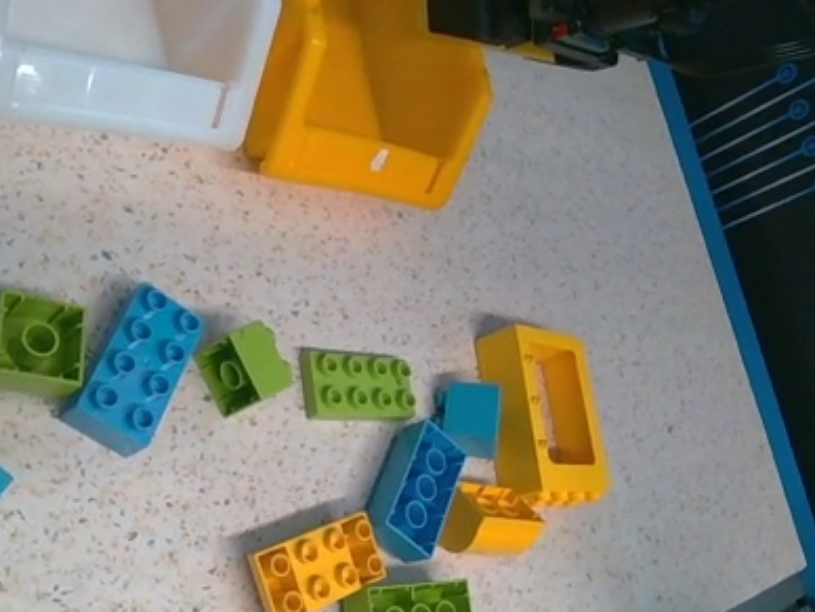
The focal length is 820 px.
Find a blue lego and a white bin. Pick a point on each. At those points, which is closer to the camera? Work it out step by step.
Blue lego: at (124, 398), depth ~ 31.5 cm
White bin: at (97, 9), depth ~ 38.0 cm
Comparison: 31.5 < 38.0
Closer: blue lego
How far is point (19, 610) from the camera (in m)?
0.288
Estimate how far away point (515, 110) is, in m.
0.595
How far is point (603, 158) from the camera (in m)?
0.660
